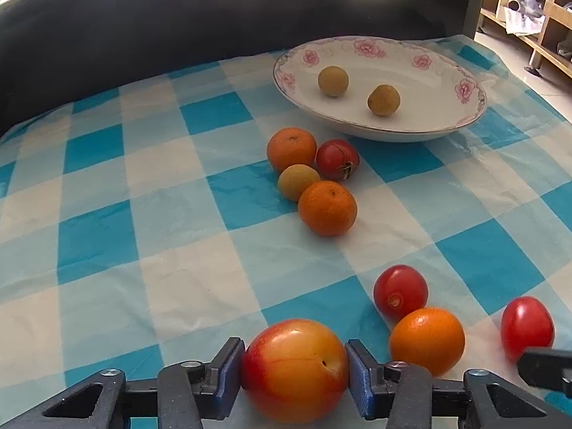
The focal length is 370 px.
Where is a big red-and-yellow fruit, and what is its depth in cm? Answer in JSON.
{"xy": [296, 376], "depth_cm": 11.9}
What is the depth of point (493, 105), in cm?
29.6
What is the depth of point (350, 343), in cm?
13.4
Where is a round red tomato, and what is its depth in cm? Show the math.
Position in the image: (401, 292)
Opposite edges: (374, 305), (423, 277)
Apparent span = sqrt((423 - 374)**2 + (305 - 277)**2) = 56 px
True span ~ 2.7 cm
Distance = focal length * true span / apparent span = 370 * 2.7 / 56 = 17.8 cm
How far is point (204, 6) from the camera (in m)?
0.288
